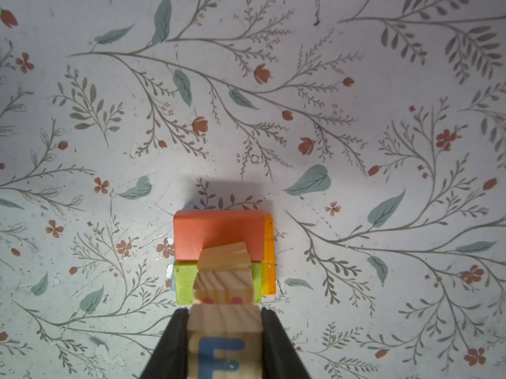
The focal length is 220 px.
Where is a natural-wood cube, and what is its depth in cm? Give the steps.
Location: (219, 287)
Opposite edges: (193, 286), (253, 286)
Size in the image = 253 − 193 = 60 px
Physical size ≈ 2.9 cm
Depth = focal length × physical size / size in the image = 220 × 2.9 / 60 = 10.6 cm
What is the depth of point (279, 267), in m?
0.183
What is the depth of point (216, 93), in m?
0.157
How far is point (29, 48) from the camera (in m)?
0.155
